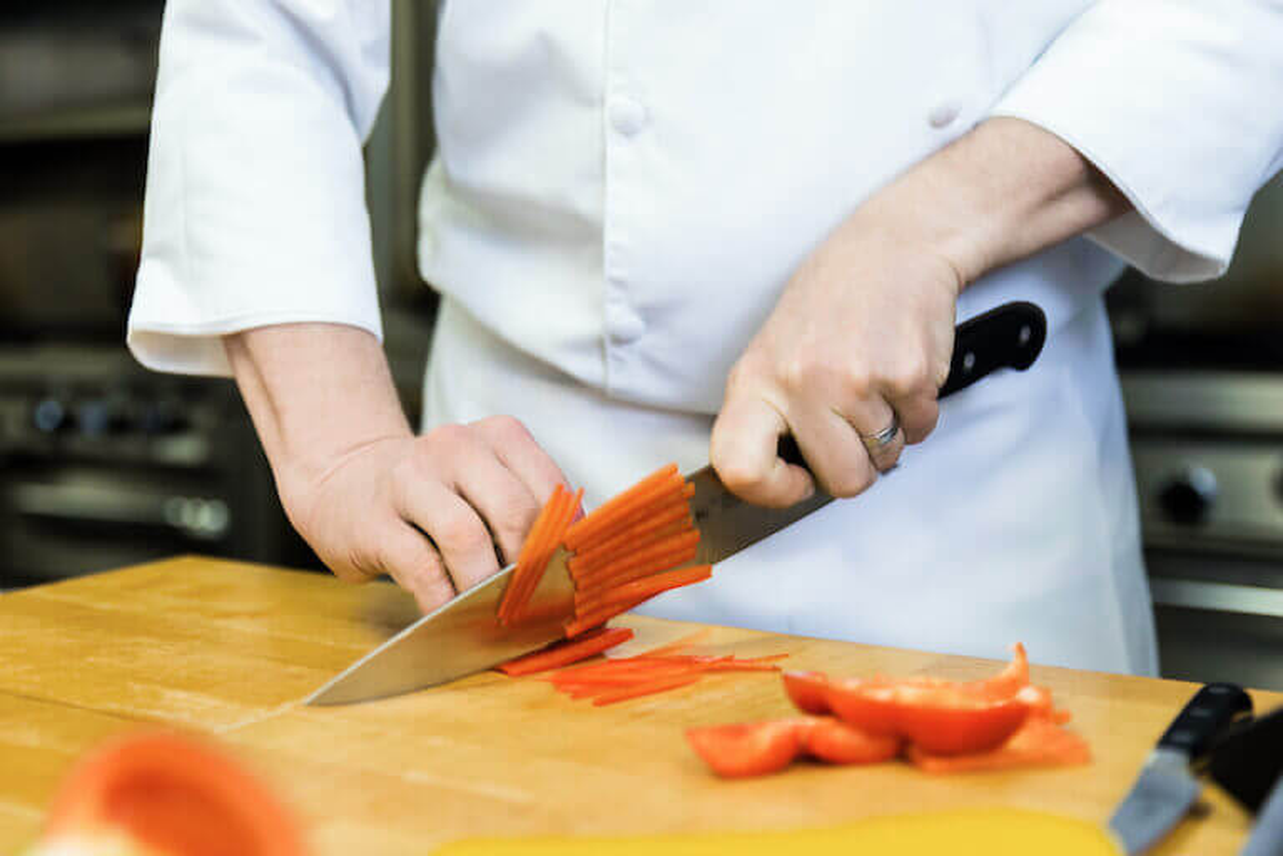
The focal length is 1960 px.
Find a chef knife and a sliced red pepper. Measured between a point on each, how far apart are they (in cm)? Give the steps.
Chef knife: pixel (717, 527), depth ≈ 89.5 cm
Sliced red pepper: pixel (786, 744), depth ≈ 72.6 cm
Difference across the image ≈ 7.4 cm
Depth difference = 89.5 − 72.6 = 16.9 cm
Straight-line distance = √(difference across the image² + depth difference²) = √(7.4² + 16.9²) = 18.4 cm
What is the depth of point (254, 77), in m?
0.987
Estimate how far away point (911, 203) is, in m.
0.890
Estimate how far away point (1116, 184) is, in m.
0.906
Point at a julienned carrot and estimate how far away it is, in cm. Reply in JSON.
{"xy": [567, 652], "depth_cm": 87.6}
